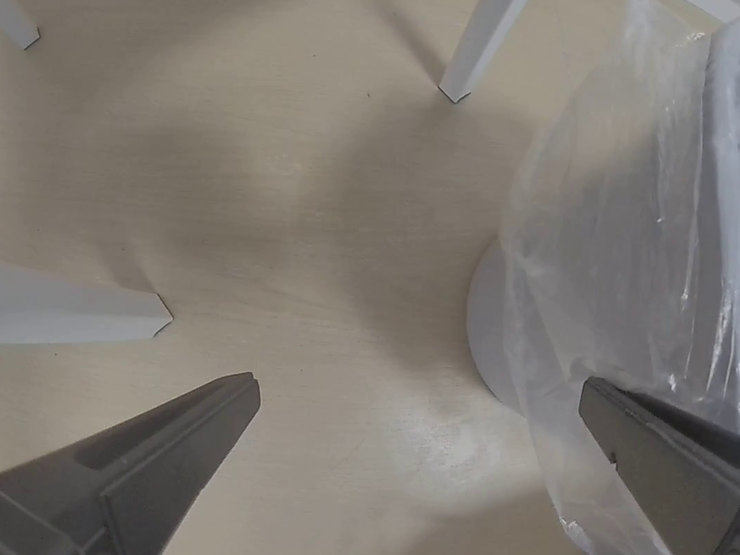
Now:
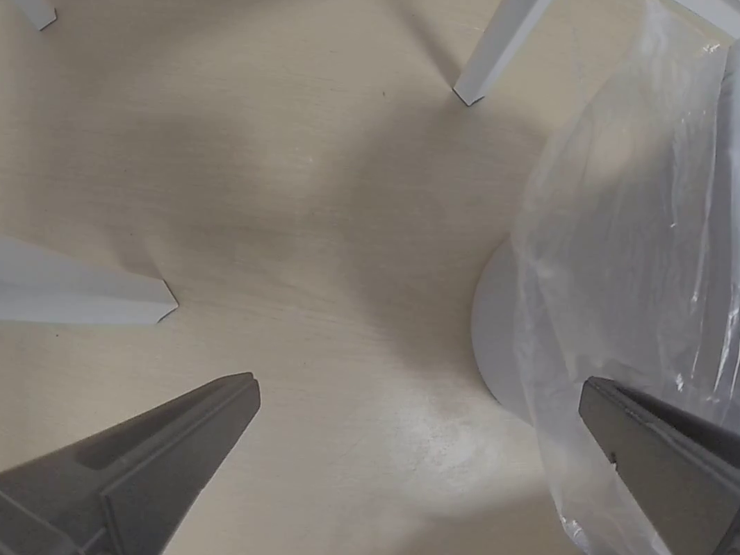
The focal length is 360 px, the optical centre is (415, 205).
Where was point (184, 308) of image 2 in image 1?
[179, 320]
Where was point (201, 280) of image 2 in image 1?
[195, 291]
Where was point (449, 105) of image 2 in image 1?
[436, 103]
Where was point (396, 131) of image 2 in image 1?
[382, 132]
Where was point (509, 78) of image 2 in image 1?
[495, 72]
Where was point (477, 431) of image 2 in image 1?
[479, 428]
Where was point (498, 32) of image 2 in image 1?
[479, 27]
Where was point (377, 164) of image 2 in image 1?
[365, 166]
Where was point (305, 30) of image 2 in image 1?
[287, 35]
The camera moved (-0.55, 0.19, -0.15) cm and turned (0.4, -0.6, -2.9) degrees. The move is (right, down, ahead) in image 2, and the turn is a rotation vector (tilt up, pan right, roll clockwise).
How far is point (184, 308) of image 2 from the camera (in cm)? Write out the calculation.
In image 1: (179, 320)
Lens distortion: too large to triangulate
Depth by eye ≈ 24.0 cm
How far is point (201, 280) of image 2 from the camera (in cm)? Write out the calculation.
In image 1: (195, 291)
Lens distortion: too large to triangulate
Depth by eye ≈ 24.9 cm
